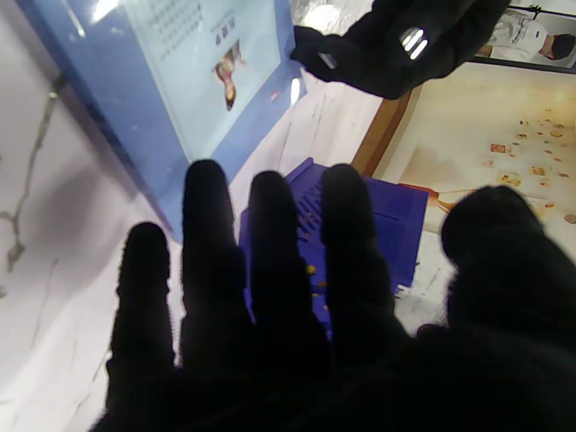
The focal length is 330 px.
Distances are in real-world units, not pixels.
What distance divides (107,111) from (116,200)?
0.148ft

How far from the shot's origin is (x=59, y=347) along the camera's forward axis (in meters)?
0.133

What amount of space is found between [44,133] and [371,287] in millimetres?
115

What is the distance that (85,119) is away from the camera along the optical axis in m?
0.114

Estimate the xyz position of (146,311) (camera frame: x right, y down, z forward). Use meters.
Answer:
(-0.042, 0.029, 0.093)

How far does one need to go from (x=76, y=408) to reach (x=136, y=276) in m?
0.120

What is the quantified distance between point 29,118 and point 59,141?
0.013 metres

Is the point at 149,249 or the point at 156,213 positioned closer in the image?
the point at 149,249

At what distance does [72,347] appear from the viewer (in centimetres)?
14.1

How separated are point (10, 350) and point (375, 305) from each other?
13.1 cm

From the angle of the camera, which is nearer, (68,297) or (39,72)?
(39,72)

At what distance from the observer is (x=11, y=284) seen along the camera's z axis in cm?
10.2

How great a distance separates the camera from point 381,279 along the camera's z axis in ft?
0.326

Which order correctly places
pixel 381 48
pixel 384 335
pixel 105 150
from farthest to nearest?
1. pixel 381 48
2. pixel 105 150
3. pixel 384 335

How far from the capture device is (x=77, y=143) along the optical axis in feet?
0.372

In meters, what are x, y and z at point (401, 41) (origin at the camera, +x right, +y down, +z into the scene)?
(0.066, -0.103, 0.204)

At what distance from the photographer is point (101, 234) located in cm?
13.9

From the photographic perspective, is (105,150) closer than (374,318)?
No

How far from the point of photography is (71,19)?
3.52 inches

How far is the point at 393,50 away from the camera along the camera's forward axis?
0.206 metres

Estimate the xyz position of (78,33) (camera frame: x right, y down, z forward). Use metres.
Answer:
(-0.065, -0.057, 0.093)

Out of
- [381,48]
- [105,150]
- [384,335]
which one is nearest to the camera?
[384,335]

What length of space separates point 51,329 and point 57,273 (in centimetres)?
2.6
